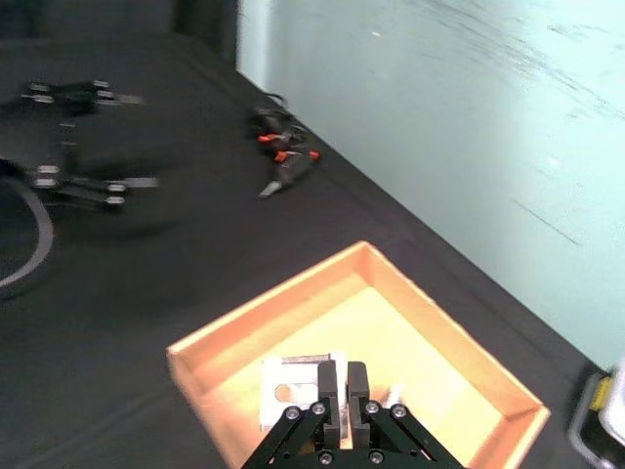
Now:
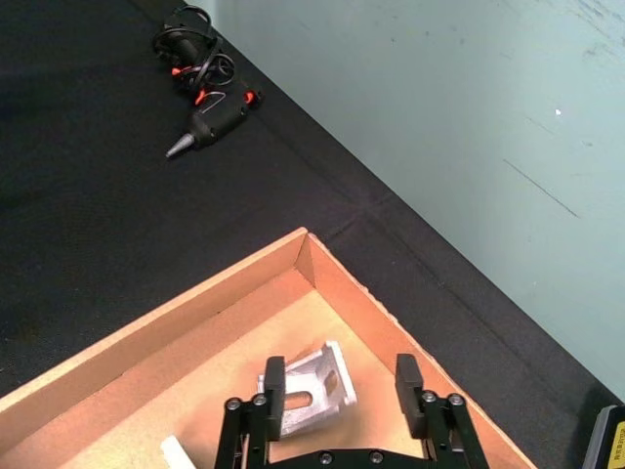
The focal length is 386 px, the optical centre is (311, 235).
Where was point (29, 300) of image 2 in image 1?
[187, 286]
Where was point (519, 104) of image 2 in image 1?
[520, 154]
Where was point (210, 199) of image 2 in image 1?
[292, 226]
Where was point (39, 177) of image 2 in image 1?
[180, 210]
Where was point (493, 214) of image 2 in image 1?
[507, 246]
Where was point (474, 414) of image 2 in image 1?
[489, 362]
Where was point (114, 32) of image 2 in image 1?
[213, 111]
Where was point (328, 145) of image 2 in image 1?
[371, 188]
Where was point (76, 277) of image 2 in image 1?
[213, 273]
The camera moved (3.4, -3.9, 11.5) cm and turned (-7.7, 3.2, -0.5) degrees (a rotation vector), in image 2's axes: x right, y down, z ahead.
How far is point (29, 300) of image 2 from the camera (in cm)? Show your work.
In image 1: (187, 286)
Lens distortion: small
Without the rotation = (187, 286) rotated by (7.7, -3.2, 0.5) degrees = (164, 233)
Parallax in x = 164 - 29 = 135 px
Pixels from centre = 164 - 311 = -147 px
Depth = (focal length * move right - pixels from centre * move ahead) / parallax = (386 * 3.4 - (-147) * 11.5) / 135 = (1312.4 - (-1690.5)) / 135 = 3002.9 / 135 = 22.2 cm
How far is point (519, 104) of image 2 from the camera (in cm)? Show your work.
In image 1: (520, 154)
Lens distortion: small
Without the rotation = (520, 154) rotated by (7.7, -3.2, 0.5) degrees = (501, 103)
Parallax in x = 501 - 519 = -18 px
Pixels from centre = 501 - 311 = 190 px
Depth = (focal length * move right - pixels from centre * move ahead) / parallax = (386 * 3.4 - 190 * 11.5) / (-18) = (1312.4 - 2185) / (-18) = -872.6 / (-18) = 48.5 cm
